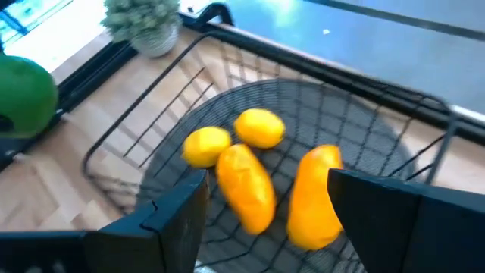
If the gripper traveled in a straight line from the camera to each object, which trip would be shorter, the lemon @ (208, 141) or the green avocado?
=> the green avocado
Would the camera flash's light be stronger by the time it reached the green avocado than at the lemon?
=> yes
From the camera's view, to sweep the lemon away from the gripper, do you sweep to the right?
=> no
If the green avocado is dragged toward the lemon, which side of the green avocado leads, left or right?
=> right
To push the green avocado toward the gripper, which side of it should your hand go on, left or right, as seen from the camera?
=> left
